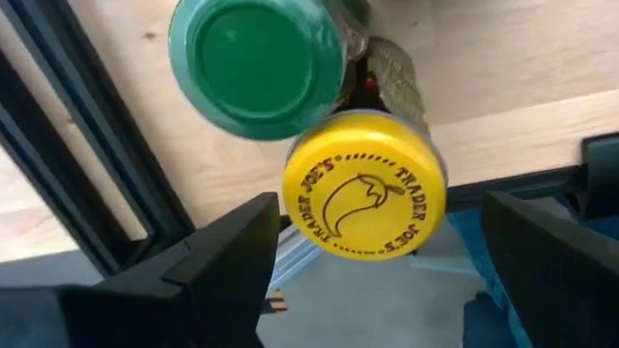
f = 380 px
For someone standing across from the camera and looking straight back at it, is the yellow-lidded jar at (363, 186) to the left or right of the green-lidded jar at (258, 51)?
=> left
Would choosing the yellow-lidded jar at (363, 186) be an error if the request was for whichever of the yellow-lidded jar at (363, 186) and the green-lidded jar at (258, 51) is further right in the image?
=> no
